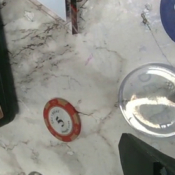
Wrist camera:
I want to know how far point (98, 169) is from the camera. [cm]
22.9 centimetres, roughly.
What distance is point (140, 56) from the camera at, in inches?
Somewhere near 7.0 inches.
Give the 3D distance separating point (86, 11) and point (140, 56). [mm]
Just about 49 millimetres.
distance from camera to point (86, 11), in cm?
Point (86, 11) sits about 19.2 centimetres away.
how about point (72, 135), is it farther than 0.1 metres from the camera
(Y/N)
Y.
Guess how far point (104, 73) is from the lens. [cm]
Point (104, 73) sits about 19.8 centimetres away.
